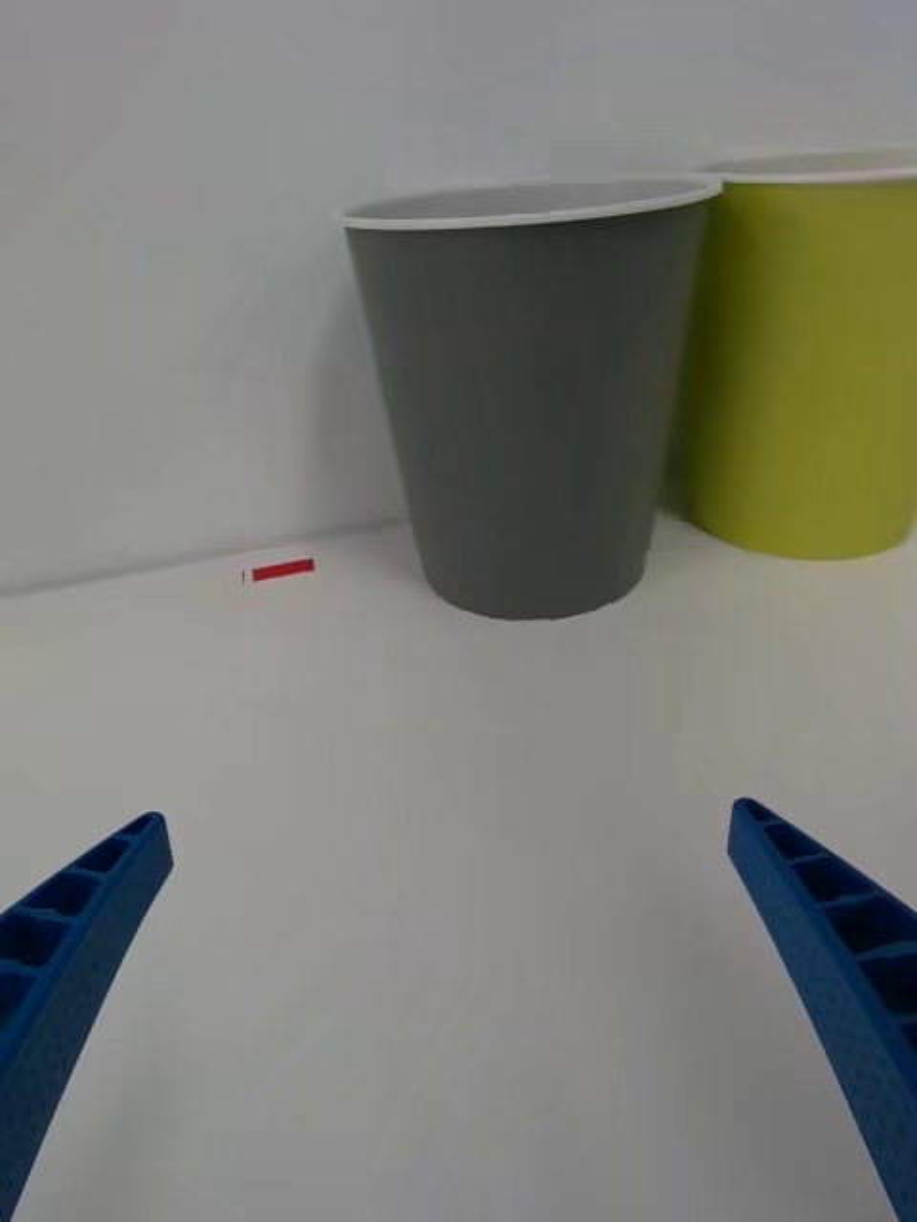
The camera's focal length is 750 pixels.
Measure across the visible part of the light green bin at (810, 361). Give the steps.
True span ≈ 28.5 cm
Opposite edges: (789, 157), (789, 558)
Apparent span = 558 − 157 = 401 px
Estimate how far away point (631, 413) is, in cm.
40.0
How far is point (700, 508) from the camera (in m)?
0.549
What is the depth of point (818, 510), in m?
0.482
